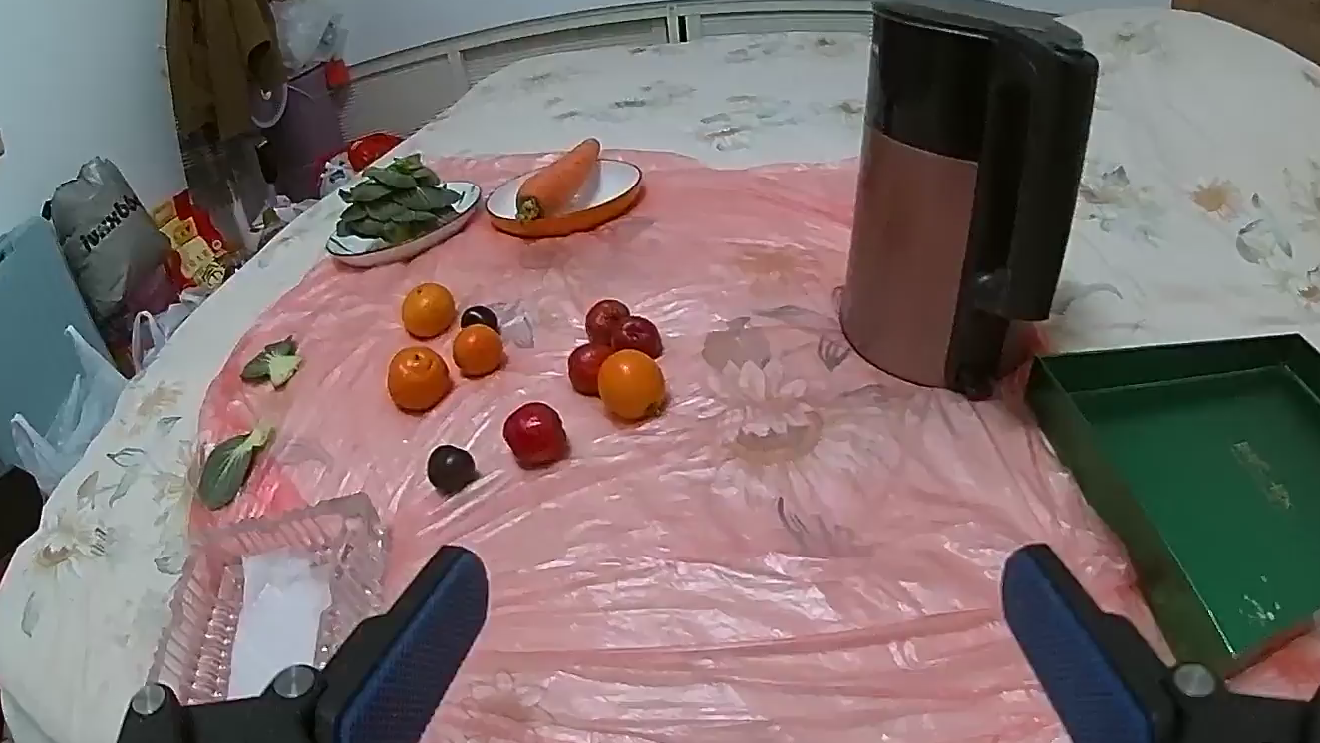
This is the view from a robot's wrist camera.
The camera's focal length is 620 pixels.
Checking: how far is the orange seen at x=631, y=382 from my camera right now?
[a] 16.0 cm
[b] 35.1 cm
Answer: [b] 35.1 cm
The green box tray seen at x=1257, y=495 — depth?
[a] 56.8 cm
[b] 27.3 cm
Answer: [b] 27.3 cm
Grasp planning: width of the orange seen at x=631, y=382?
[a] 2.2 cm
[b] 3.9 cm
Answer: [b] 3.9 cm
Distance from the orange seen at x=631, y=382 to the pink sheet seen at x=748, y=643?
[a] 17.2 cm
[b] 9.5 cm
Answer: [a] 17.2 cm
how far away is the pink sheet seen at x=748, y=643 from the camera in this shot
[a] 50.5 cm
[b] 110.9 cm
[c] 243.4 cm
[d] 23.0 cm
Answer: [d] 23.0 cm
